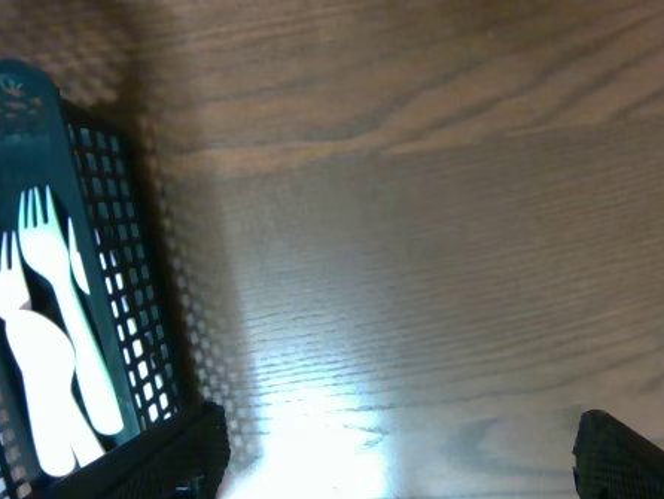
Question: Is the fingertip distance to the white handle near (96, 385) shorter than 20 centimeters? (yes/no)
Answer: No

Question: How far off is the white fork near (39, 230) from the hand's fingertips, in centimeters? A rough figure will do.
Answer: 29

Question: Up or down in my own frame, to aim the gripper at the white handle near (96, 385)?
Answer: down

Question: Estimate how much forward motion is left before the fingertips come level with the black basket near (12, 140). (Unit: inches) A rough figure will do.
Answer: 8

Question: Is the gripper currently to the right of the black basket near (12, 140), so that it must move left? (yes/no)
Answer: Yes

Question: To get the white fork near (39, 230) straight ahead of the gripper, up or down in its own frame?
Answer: down

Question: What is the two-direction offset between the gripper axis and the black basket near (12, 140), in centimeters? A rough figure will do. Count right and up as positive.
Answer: (-23, 2)

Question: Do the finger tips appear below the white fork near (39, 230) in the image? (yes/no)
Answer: Yes

